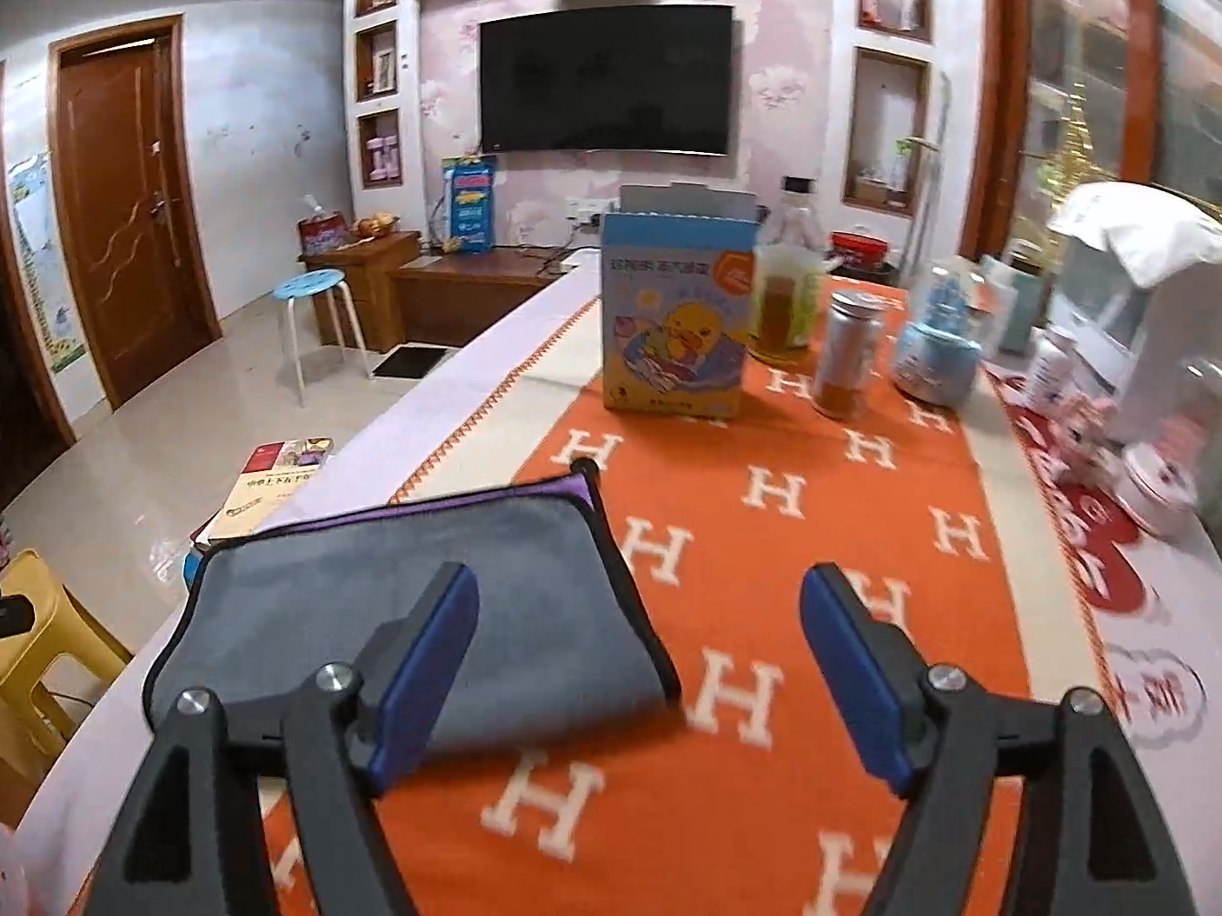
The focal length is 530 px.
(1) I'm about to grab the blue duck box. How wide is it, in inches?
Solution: About 4.8 inches.
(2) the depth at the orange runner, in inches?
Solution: About 14.2 inches.
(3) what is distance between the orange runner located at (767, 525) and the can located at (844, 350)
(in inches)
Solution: About 7.3 inches.
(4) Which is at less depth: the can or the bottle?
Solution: The can.
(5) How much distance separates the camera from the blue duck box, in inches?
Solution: About 16.9 inches.
